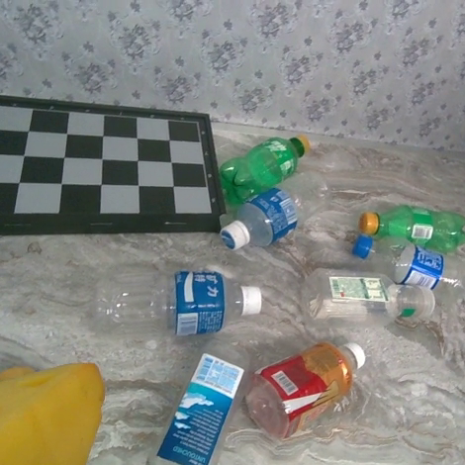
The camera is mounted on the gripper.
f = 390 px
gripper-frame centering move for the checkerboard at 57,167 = 26.7cm left, then 4.4cm down.
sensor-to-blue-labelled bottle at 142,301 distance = 35.5cm.
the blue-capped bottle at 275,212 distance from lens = 46.4cm.
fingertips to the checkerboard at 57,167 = 44.5cm.
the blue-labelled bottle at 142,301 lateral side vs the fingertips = Left.
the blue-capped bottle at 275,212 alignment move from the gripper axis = 2.3cm left, then 10.0cm down.
